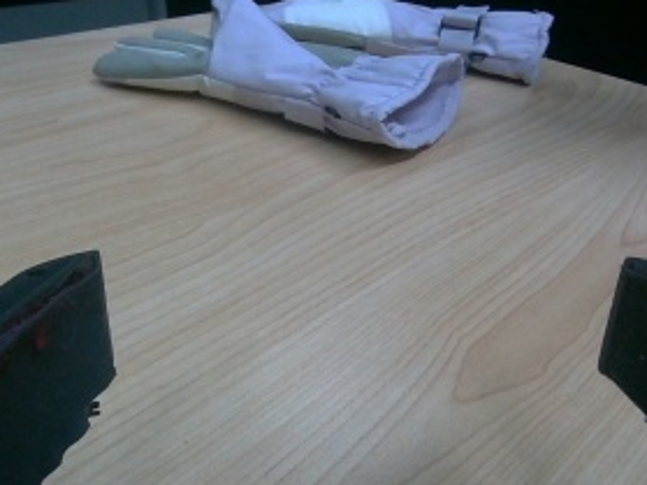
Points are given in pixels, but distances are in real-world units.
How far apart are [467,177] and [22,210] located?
0.222 meters

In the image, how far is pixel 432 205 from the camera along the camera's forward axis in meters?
0.250

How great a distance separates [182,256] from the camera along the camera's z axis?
206 millimetres

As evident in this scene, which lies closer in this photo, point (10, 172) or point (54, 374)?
point (54, 374)

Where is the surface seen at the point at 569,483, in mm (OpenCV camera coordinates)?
(67, 66, 136)

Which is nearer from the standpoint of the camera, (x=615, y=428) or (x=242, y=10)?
(x=615, y=428)

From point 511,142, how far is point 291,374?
0.732ft

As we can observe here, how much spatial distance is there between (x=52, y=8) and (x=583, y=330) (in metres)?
1.432

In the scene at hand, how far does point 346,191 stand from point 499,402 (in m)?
0.132

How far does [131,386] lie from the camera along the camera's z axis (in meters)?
0.152

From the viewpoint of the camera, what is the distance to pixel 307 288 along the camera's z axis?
0.195m

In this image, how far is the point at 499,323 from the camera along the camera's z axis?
185 millimetres

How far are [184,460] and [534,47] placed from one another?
382 millimetres

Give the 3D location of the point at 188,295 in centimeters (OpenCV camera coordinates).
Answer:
(-5.1, 2.0, 18.7)

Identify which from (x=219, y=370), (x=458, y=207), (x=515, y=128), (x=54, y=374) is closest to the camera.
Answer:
(x=54, y=374)

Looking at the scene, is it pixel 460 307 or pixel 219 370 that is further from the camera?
pixel 460 307

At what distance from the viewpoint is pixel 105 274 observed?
0.635 ft

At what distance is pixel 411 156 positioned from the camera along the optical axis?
292 millimetres

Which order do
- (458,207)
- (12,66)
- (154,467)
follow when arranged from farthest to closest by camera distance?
(12,66), (458,207), (154,467)

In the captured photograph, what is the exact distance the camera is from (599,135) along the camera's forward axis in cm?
32.8

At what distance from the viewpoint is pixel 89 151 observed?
0.277 meters

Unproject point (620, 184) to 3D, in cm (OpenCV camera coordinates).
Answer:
(16.0, -3.1, 27.6)

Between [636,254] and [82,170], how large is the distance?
0.885 feet
